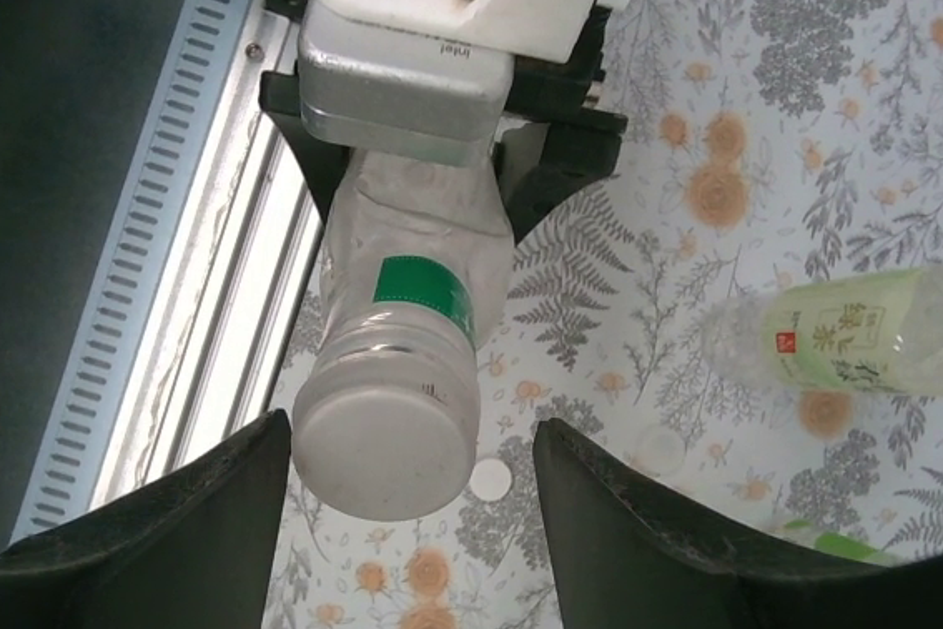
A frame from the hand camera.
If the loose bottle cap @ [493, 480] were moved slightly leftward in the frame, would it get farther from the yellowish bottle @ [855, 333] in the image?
yes

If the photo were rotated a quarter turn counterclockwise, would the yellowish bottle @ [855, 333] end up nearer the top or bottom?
top

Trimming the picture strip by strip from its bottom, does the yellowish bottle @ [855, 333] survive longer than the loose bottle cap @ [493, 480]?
yes

